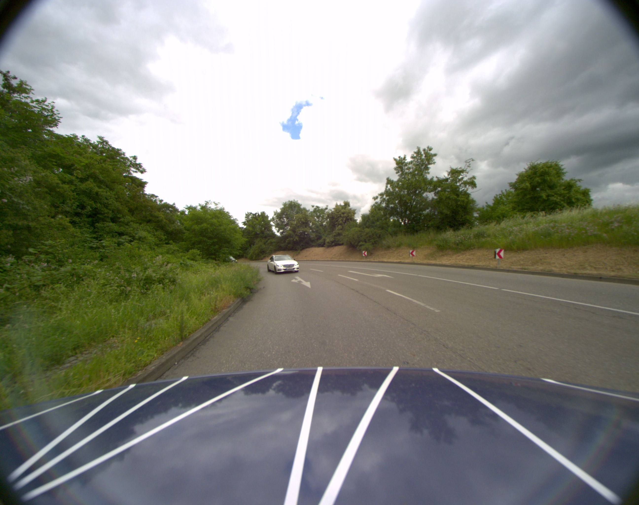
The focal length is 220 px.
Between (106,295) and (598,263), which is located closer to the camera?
(106,295)

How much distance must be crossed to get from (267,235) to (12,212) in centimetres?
4203

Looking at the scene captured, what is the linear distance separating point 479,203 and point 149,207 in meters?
30.0

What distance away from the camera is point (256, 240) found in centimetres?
4673

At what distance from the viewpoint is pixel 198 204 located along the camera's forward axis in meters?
19.8

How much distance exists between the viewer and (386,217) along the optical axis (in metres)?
30.2

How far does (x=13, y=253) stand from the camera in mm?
6114

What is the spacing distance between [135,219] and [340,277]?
1347 cm

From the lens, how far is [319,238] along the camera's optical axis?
4167cm

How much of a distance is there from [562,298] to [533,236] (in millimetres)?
9408

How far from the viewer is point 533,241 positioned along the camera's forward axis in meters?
12.8

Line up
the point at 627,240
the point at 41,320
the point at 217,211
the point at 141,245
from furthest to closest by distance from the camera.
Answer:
the point at 217,211
the point at 141,245
the point at 627,240
the point at 41,320

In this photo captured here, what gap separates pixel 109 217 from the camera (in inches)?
475

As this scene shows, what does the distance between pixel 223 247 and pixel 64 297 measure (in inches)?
592

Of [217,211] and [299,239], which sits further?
[299,239]

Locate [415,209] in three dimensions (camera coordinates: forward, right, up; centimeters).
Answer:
(2543, 1076, 511)

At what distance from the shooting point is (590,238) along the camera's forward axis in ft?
34.0

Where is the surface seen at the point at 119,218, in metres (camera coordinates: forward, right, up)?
(12.69, -11.36, 2.06)

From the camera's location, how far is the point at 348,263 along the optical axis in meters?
23.0

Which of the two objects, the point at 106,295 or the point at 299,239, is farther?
the point at 299,239

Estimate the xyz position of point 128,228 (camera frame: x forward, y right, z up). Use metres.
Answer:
(13.03, -11.20, 1.56)

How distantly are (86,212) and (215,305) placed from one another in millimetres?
9735

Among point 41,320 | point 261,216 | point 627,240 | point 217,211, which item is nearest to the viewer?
point 41,320
